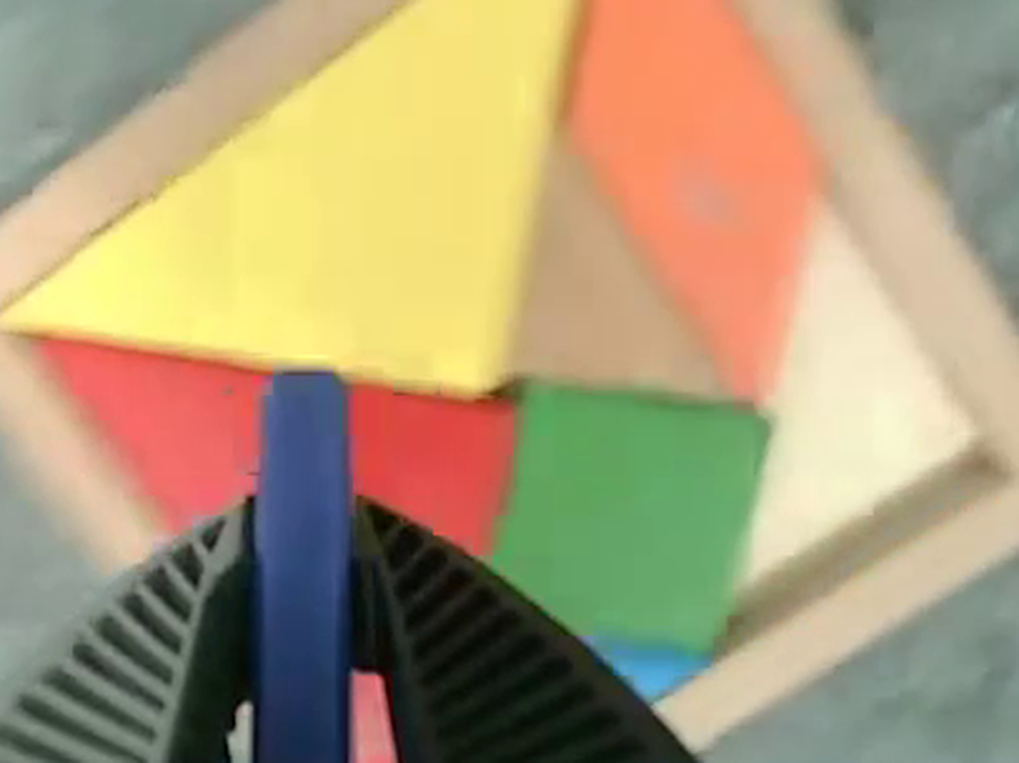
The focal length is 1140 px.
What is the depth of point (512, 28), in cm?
12.4
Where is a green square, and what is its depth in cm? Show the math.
Pixel: (624, 526)
Edge pixels: (511, 494), (745, 536)
Span in pixels = √((745 − 511)² + (536 − 494)²) = 238 px
Actual span ≈ 3.0 cm
Depth = focal length × actual span / span in pixels = 1140 × 3.0 / 238 = 14.4 cm
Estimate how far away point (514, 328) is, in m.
0.137
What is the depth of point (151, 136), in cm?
13.1
